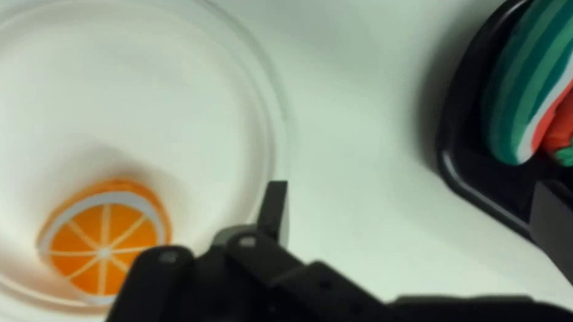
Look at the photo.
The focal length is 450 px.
- Distance from the orange-slice plushie @ (105,243) to the white plate @ (111,58)?
- 9.5 cm
- Taking depth into account, what's the distance between the striped watermelon plushie @ (535,71) and the black plate @ (471,188)?
- 8.3 cm
- How far into the scene is the orange-slice plushie @ (105,243), counting from the camera?
- 20.4 cm
- Tell me the distance from the viewpoint to the white plate @ (111,58).
- 23.6 cm
- I need to know: is the black plate @ (471,188) over 56 cm from the camera? True or false?
- false
- Which one's nearer, the striped watermelon plushie @ (535,71) or the point at (538,265)?
- the striped watermelon plushie @ (535,71)
- Does the point at (170,82) or the point at (553,185) sit farther from the camera?
- the point at (170,82)
- What distance is the point at (394,272) from the camera at?
- 31.4 cm
